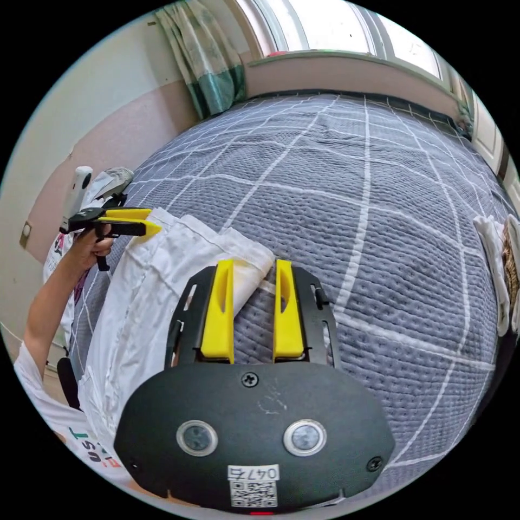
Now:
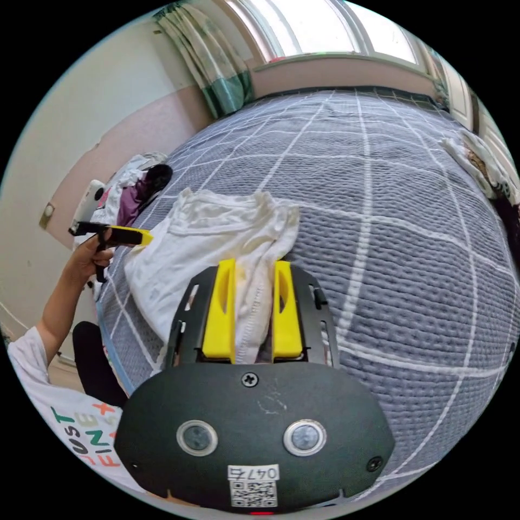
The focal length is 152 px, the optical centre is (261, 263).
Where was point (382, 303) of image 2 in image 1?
moved
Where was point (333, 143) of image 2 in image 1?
[292, 238]
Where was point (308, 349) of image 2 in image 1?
on the gripper
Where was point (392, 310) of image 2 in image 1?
moved
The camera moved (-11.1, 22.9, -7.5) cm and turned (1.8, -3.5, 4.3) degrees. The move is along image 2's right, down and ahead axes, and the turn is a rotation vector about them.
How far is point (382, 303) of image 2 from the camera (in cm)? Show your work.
In image 1: it moved, so can't triangulate
Estimated depth: about 11.0 cm
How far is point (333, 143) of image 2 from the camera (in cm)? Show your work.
In image 1: (292, 238)
Lens distortion: too large to triangulate
Estimated depth: about 24.4 cm
